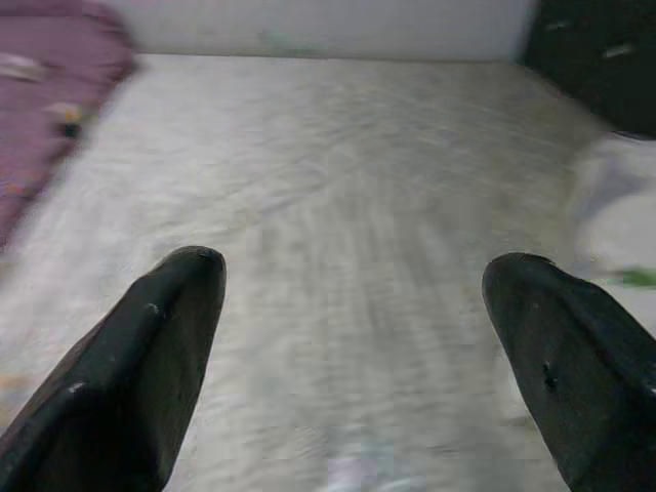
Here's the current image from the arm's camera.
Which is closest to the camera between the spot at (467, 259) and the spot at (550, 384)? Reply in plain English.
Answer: Pretty sure it's the spot at (550, 384).
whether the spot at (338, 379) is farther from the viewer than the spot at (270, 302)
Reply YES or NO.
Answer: NO
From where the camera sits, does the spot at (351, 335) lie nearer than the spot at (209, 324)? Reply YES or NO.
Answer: NO
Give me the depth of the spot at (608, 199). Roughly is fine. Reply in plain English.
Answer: Maybe 0.58 meters.
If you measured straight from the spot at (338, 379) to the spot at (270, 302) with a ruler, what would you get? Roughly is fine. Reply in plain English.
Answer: Around 0.14 meters.
